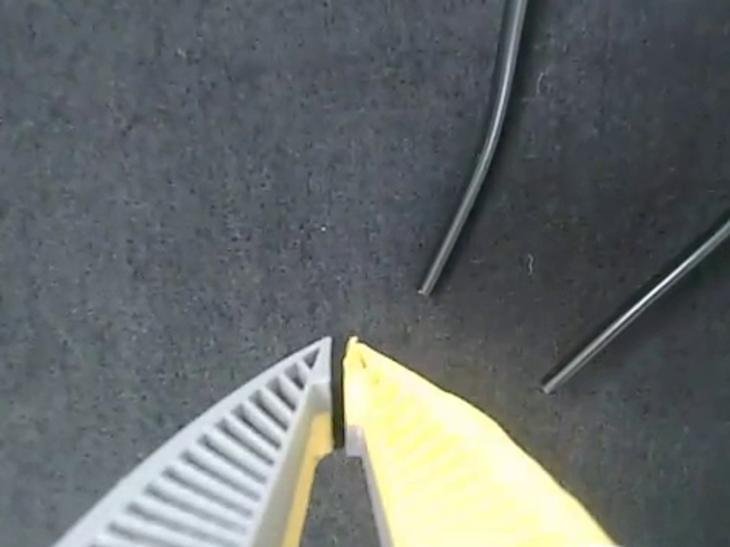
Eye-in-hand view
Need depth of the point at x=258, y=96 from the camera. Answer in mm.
151 millimeters
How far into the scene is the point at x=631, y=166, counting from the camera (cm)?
14.8 centimeters
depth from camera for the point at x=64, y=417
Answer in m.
0.168 meters
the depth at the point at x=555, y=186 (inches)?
5.9 inches
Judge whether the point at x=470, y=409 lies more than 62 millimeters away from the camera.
Yes
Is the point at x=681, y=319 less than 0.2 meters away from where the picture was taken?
Yes
